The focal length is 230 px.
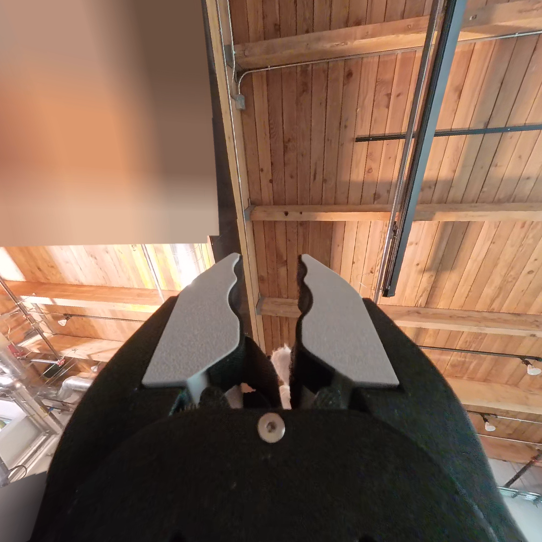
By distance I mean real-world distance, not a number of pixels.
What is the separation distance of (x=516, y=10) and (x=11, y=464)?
8448 mm

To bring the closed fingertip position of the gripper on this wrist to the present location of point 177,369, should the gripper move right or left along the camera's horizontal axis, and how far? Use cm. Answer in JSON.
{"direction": "left", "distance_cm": 2.7}

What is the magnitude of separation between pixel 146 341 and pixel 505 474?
6209mm

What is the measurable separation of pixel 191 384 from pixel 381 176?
2.547 metres

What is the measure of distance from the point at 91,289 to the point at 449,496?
4554 mm

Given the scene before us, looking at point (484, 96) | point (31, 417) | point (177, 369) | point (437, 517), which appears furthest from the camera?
point (31, 417)

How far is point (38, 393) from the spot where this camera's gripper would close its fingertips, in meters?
6.395

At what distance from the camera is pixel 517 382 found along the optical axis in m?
3.072

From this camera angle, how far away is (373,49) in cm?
167.8

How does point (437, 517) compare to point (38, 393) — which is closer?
point (437, 517)

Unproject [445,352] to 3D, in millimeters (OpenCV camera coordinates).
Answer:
(2342, 1087, 3045)

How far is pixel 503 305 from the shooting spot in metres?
2.580

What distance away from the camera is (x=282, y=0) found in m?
1.722

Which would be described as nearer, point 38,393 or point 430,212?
point 430,212

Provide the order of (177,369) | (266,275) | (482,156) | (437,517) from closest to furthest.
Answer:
(437,517) → (177,369) → (482,156) → (266,275)

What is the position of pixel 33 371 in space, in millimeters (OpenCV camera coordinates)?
(-4577, 1936, 4386)

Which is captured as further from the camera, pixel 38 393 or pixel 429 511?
pixel 38 393

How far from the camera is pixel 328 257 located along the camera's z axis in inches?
105.70

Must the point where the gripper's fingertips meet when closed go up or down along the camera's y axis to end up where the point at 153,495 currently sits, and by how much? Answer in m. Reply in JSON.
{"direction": "down", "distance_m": 0.048}

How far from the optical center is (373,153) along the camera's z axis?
2.093 meters

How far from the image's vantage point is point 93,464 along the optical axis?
1.85 inches

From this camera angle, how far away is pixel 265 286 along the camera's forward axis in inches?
120.70

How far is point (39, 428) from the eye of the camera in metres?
4.561

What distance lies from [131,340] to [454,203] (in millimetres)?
2836

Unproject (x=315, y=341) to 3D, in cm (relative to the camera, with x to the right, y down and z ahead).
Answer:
(1.4, 2.3, 7.5)

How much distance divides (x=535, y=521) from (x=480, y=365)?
2.559 metres

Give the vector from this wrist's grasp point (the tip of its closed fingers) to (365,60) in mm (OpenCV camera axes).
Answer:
(743, -1655, 1651)
